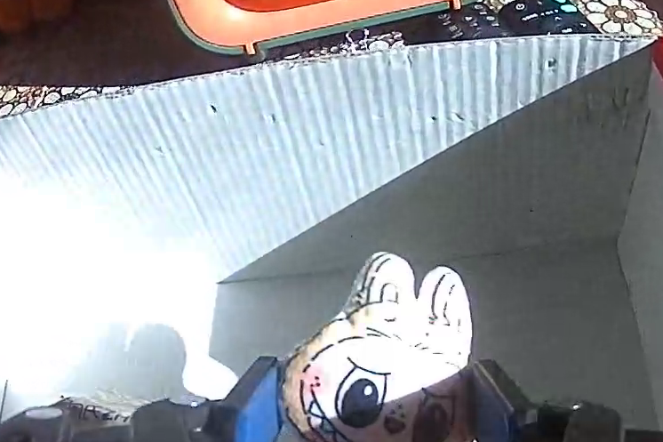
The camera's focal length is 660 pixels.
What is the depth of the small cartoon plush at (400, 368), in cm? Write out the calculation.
Real size ≈ 3.7 cm
Edge pixels: (283, 373), (465, 366)
Size in pixels = √((465 - 283)² + (373 - 366)²) = 182 px
Distance from the camera = focal length · real size / size in pixels = 660 · 3.7 / 182 = 13.4 cm
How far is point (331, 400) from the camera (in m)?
0.128
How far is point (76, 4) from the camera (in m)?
0.440
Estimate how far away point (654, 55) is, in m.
0.186
